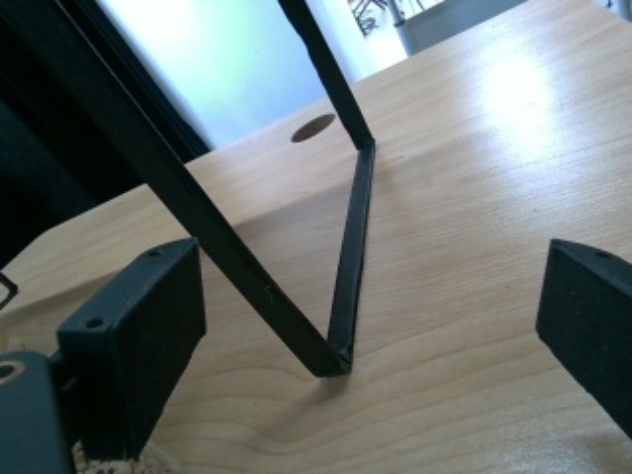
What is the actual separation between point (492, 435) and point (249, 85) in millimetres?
1850

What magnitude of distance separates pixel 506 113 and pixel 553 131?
0.043 meters

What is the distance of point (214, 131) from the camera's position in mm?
1955

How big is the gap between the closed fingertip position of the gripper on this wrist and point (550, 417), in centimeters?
6.9

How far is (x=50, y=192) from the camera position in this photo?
1537 mm

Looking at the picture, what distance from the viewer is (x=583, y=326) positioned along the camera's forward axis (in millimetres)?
78

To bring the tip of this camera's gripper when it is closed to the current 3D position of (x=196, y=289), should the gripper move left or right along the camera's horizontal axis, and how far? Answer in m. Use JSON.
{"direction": "left", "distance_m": 0.040}

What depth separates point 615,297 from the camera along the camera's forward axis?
69 mm

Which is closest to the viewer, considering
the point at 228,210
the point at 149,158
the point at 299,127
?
the point at 149,158

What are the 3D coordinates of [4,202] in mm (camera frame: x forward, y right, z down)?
(1415, -1003, -112)

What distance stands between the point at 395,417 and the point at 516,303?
0.059 metres

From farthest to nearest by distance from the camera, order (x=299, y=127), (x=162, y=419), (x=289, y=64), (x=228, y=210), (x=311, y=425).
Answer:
(x=289, y=64) → (x=299, y=127) → (x=228, y=210) → (x=162, y=419) → (x=311, y=425)

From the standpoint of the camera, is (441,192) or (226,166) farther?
(226,166)

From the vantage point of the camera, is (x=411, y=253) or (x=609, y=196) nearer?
(x=609, y=196)

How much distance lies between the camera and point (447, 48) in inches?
16.11

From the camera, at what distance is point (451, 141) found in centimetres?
26.4

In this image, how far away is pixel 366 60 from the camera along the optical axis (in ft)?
7.117

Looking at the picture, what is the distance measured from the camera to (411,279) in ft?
0.617

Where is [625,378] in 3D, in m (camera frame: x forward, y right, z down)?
(0.068, 0.051, 0.023)

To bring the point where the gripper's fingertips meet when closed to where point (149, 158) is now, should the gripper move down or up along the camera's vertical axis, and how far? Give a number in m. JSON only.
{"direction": "up", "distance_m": 0.027}

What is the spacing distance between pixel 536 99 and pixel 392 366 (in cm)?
19.1

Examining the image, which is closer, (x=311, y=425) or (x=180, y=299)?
(x=180, y=299)

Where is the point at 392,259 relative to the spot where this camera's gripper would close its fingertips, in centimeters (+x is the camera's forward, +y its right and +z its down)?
(9.3, 2.3, 0.5)

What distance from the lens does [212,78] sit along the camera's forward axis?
1805 mm

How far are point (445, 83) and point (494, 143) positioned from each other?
125 mm

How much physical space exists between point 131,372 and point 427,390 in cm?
10.3

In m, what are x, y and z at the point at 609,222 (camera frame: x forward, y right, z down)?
(0.157, 0.111, -0.006)
